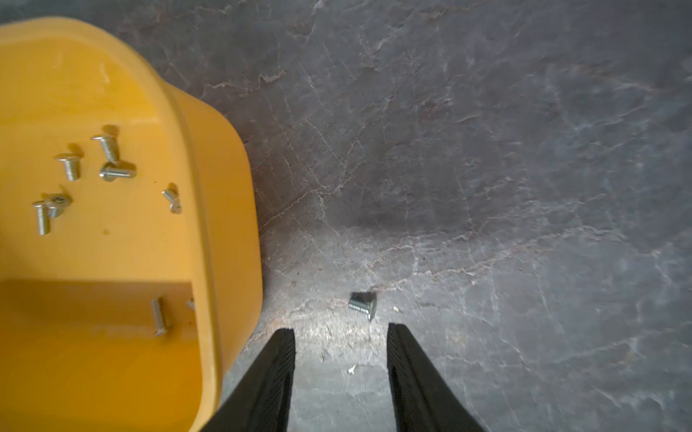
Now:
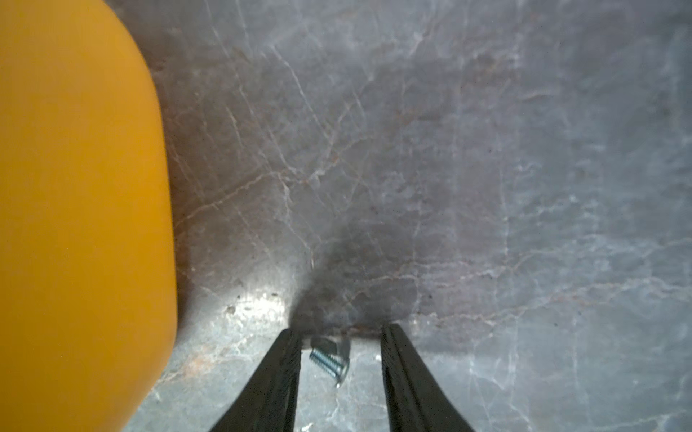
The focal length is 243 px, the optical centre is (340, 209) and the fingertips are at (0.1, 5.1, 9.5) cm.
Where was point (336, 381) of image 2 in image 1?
[369, 325]
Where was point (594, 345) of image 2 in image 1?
[554, 283]
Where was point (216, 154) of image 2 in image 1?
[279, 184]
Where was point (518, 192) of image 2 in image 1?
[469, 179]
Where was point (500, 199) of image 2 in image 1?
[458, 186]
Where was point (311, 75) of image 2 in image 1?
[329, 131]
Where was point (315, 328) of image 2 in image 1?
[349, 290]
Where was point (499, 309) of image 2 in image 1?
[475, 262]
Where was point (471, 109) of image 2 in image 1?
[427, 133]
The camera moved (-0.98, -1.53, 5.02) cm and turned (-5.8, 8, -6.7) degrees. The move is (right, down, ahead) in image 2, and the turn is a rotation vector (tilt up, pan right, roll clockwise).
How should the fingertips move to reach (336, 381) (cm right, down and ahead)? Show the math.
In image 1: (369, 325)
Lens distortion: small
With the camera's turn undone = (369, 325) rotated by (5.8, -8, 6.7) degrees = (323, 296)
Shift in y = 296 - 381 = -85 px
Pixels from centre = 296 - 209 = 87 px
Depth = (focal length * move down - pixels from centre * move ahead) / shift = (243 * (-1.53) - 87 * 5.02) / (-85) = (-371.79 - 436.74) / (-85) = -808.53 / (-85) = 9.5 cm
Right of the camera ~ -0.2 cm
Down from the camera ~ 6.3 cm
Offset = (right, down, depth) - fingertips = (-0.2, 6.3, 9.5) - (0.1, 5.1, 9.5) = (-0.3, 1.2, 0.0) cm
Between the fingers? maybe
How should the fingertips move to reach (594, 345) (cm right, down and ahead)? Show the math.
In image 1: (554, 283)
Lens distortion: small
With the camera's turn undone = (554, 283) rotated by (5.8, -8, 6.7) degrees = (488, 270)
Shift in x = 488 - 594 = -106 px
Pixels from centre = 488 - 340 = 148 px
Depth = (focal length * move right - pixels from centre * move ahead) / shift = (243 * (-0.98) - 148 * 5.02) / (-106) = (-238.14 - 742.96) / (-106) = -981.1 / (-106) = 9.3 cm
Right of the camera ~ 9.8 cm
Down from the camera ~ 4.9 cm
Offset = (right, down, depth) - fingertips = (9.8, 4.9, 9.3) - (0.1, 5.1, 9.5) = (9.7, -0.2, -0.2) cm
Between the fingers? no
